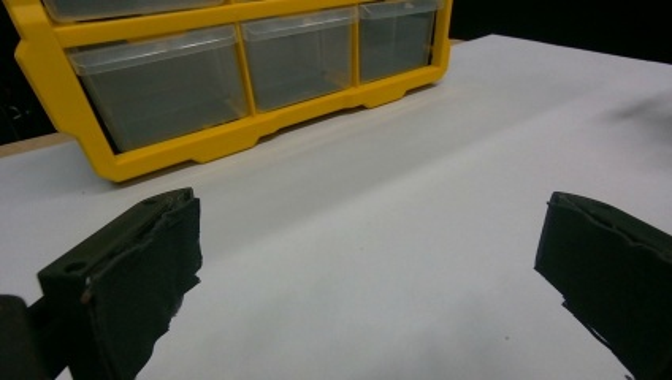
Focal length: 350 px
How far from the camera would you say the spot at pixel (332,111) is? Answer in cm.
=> 36.4 centimeters.
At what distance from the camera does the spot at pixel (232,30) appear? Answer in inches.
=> 10.8 inches.
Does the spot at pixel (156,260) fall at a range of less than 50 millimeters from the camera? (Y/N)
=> N.
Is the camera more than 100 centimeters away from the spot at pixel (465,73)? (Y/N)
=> N.
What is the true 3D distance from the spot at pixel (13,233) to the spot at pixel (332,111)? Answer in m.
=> 0.279 meters.
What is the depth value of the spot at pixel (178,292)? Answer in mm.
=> 78 millimeters.
